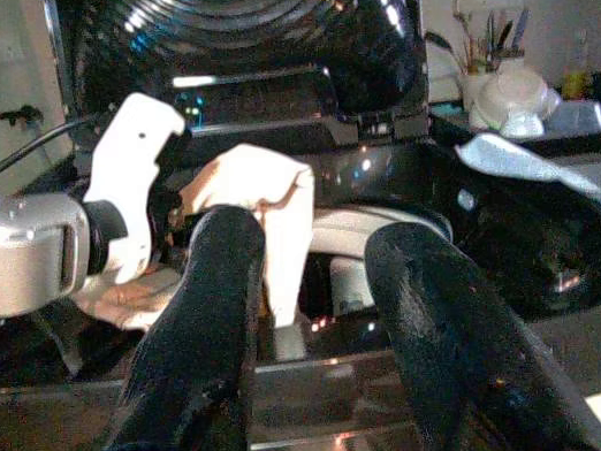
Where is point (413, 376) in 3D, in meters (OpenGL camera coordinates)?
(0.019, -0.025, -0.079)

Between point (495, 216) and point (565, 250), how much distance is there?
94 millimetres

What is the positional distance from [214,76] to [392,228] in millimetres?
522

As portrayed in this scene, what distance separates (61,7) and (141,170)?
413mm

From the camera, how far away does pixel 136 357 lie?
64 mm

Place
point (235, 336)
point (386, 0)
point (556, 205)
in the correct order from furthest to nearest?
point (386, 0) → point (556, 205) → point (235, 336)

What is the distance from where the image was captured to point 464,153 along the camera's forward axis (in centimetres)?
50.6

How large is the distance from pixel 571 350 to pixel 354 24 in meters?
0.44

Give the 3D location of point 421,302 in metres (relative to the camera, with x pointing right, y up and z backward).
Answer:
(0.020, -0.012, -0.077)

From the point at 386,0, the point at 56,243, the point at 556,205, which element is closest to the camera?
the point at 56,243

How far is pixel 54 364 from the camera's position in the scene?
29.2cm

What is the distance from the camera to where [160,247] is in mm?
296

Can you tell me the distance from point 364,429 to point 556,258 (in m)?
0.19

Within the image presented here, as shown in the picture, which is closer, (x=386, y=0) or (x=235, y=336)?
(x=235, y=336)

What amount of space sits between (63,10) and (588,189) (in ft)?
1.95

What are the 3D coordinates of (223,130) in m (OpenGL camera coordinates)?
(-0.094, 0.116, -0.563)

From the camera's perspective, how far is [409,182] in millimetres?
582

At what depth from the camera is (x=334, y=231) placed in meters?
0.59

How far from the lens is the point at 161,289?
1.055ft

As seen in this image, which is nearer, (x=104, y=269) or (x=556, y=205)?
(x=104, y=269)

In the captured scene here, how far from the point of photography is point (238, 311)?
69 mm

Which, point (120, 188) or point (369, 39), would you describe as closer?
point (120, 188)

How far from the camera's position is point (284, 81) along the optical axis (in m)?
0.58
